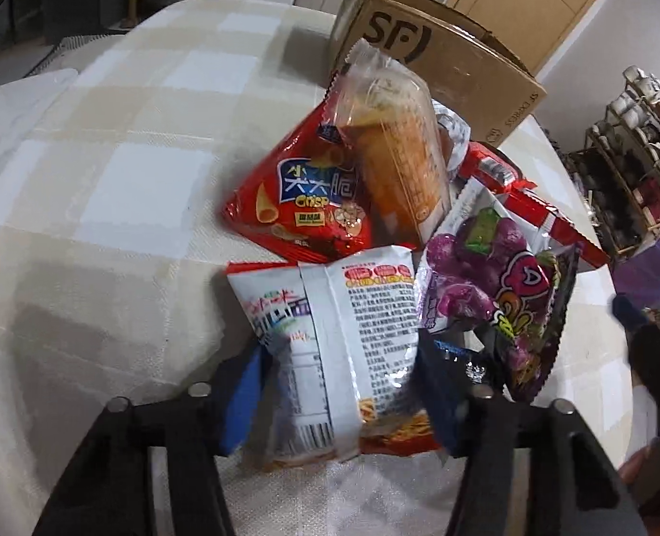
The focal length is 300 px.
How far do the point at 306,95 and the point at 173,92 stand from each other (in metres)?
0.145

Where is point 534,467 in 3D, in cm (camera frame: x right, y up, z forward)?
(5.8, -5.9, 5.5)

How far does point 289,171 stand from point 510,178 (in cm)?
20.2

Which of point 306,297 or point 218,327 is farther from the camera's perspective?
point 218,327

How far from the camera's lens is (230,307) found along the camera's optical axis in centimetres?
16.6

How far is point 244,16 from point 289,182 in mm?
464

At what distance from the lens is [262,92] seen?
0.869 feet

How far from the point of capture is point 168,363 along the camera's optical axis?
14.0cm

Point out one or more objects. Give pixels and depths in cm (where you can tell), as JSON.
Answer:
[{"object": "box", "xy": [444, 66], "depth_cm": 23.4}, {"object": "purple bag", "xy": [499, 291], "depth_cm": 14.5}, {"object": "shiny red bag", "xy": [301, 200], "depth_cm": 16.0}, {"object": "clear wrapper", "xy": [391, 148]}, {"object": "crinkled white bag", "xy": [344, 340], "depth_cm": 11.1}, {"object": "tablecloth", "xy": [123, 186], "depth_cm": 17.8}]

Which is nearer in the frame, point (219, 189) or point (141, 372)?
point (141, 372)

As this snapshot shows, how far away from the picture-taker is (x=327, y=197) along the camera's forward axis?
0.160 m

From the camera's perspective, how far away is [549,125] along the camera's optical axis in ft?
6.541

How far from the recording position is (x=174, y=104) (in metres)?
0.227

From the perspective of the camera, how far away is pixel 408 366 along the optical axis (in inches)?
4.20

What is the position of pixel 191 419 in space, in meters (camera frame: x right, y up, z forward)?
(-0.038, -0.041, 0.066)

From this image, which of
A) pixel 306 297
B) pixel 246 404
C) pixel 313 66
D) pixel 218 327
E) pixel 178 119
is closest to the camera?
pixel 246 404

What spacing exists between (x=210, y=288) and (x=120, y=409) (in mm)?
110

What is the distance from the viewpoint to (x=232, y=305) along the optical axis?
16.6 cm
